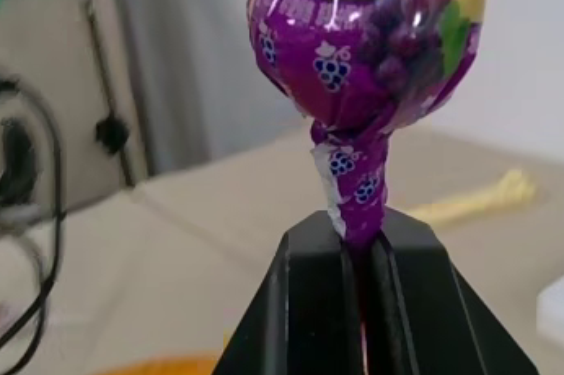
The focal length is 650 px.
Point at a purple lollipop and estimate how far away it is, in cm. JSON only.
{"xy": [369, 7], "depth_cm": 6.9}
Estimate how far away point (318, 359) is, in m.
0.064
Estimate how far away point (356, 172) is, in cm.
7.8
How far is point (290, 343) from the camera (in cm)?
6.5
